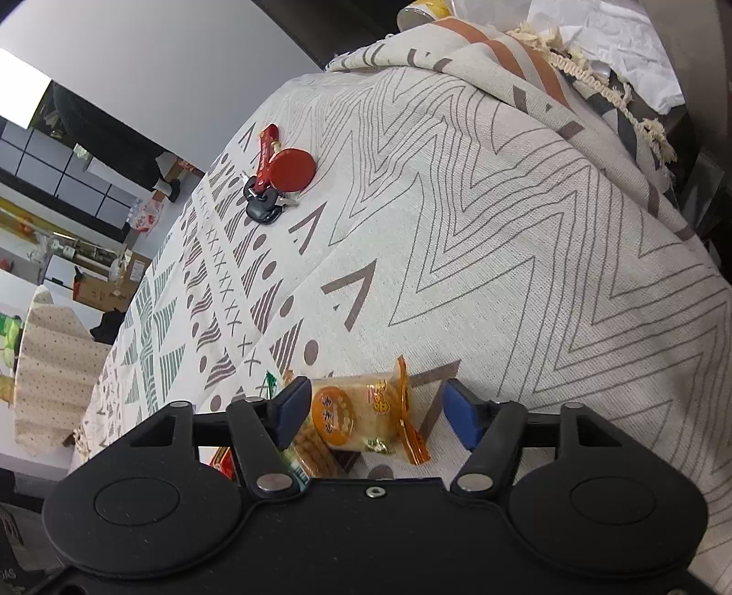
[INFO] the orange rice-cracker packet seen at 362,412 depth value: 15.3 centimeters
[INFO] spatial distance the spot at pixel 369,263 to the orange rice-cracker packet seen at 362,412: 9.7 centimeters
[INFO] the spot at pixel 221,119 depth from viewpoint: 119.3 centimeters
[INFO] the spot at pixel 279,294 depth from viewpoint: 26.1 centimeters
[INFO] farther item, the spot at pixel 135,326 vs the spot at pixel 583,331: The spot at pixel 135,326
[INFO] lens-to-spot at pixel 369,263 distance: 21.4 centimeters
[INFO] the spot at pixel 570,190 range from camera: 12.5 centimeters
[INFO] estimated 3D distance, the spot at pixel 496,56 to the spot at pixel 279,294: 22.8 centimeters
